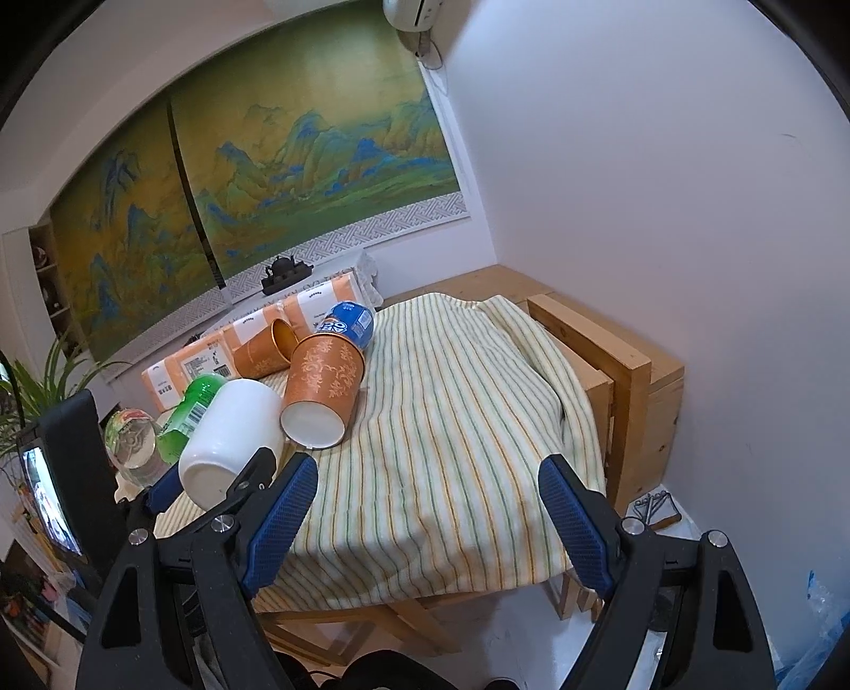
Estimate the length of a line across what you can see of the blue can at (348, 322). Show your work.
Real span ≈ 5.9 cm
Endpoints: (327, 313), (372, 332)
Apparent span = √((372 − 327)² + (332 − 313)²) = 49 px
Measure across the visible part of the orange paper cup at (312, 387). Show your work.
Real span ≈ 5.8 cm
Endpoints: (288, 380), (354, 401)
Apparent span = √((354 − 288)² + (401 − 380)²) = 69 px
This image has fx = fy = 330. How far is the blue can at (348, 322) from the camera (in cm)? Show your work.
Depth = focal length × real span ÷ apparent span = 330 × 5.9 ÷ 49 = 39.7 cm
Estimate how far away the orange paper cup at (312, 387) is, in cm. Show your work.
Depth = focal length × real span ÷ apparent span = 330 × 5.8 ÷ 69 = 27.7 cm
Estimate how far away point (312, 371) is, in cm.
25.6
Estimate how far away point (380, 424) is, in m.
0.251
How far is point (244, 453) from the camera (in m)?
0.191
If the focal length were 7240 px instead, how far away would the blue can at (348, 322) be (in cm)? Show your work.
Depth = focal length × real span ÷ apparent span = 7240 × 5.9 ÷ 49 = 871.8 cm
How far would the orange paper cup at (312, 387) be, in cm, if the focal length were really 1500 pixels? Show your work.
Depth = focal length × real span ÷ apparent span = 1500 × 5.8 ÷ 69 = 126.1 cm
